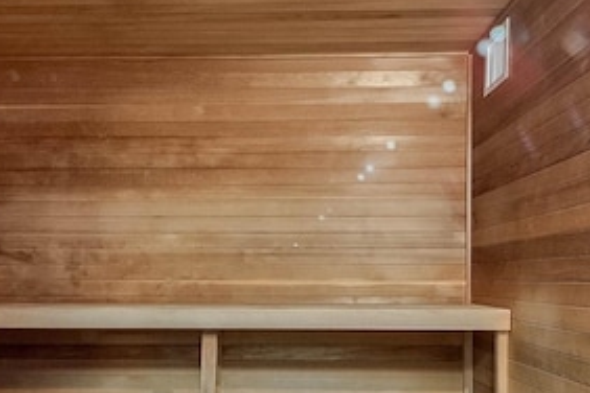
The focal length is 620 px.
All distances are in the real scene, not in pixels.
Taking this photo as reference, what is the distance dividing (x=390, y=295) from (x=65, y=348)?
1.66 m

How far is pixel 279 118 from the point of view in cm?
321

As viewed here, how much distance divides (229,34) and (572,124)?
152cm

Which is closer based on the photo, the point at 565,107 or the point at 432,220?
the point at 565,107

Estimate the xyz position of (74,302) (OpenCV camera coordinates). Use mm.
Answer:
(-1117, 536, 3072)

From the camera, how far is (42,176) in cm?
318

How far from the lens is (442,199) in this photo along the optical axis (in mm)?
3192

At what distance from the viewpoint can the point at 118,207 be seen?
3.16 meters

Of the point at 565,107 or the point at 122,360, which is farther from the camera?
the point at 122,360

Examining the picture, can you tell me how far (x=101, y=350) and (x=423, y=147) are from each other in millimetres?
1916

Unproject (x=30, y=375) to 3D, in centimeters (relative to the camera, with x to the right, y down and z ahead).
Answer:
(-135, 91, 303)

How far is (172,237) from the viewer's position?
3.14 metres

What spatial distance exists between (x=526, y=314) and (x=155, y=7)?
193cm

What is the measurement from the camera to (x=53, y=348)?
10.0 ft

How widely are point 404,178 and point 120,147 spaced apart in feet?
4.73

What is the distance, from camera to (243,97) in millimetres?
3222

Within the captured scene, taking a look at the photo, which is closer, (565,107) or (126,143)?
(565,107)

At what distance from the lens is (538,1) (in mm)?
2474

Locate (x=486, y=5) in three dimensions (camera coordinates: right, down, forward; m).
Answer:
(0.77, -0.76, 2.72)

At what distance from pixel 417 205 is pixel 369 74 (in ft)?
2.28

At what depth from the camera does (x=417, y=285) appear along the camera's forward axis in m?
3.14
